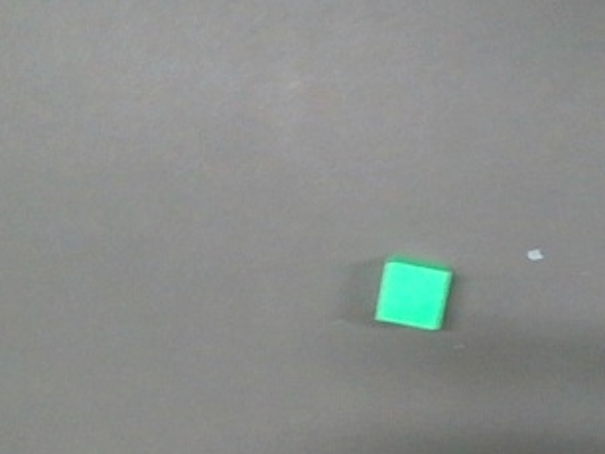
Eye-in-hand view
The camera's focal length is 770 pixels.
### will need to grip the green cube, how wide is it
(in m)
Roughly 0.040m

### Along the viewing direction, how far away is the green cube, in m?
Roughly 0.456m

